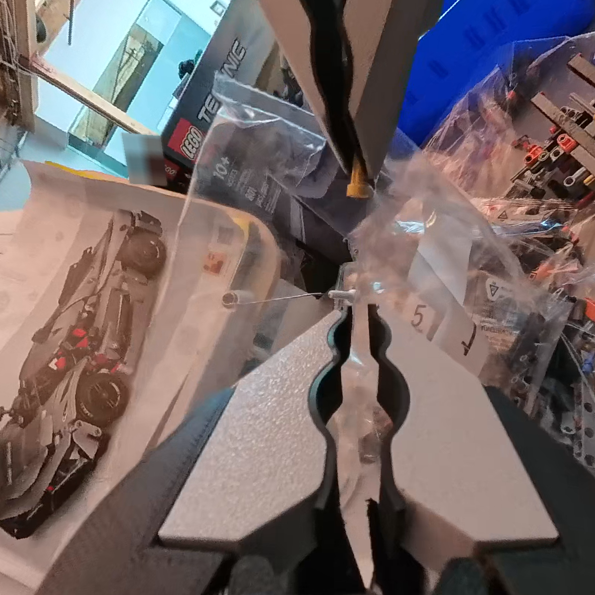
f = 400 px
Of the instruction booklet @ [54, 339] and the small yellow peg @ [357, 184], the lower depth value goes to the small yellow peg.
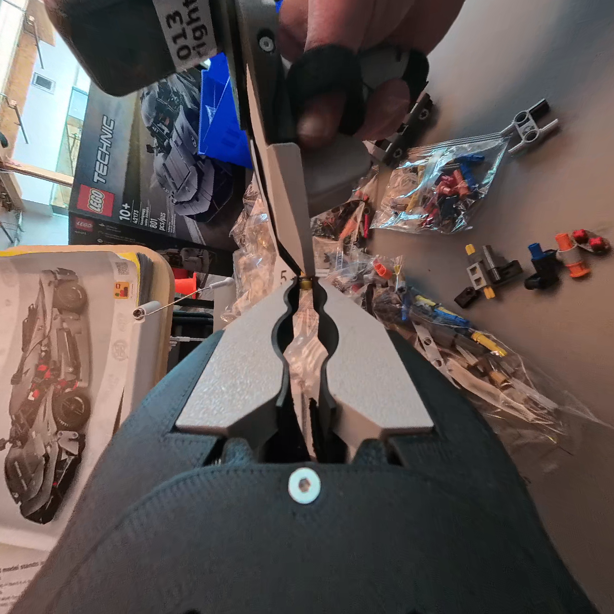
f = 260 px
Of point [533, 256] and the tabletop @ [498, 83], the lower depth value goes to point [533, 256].
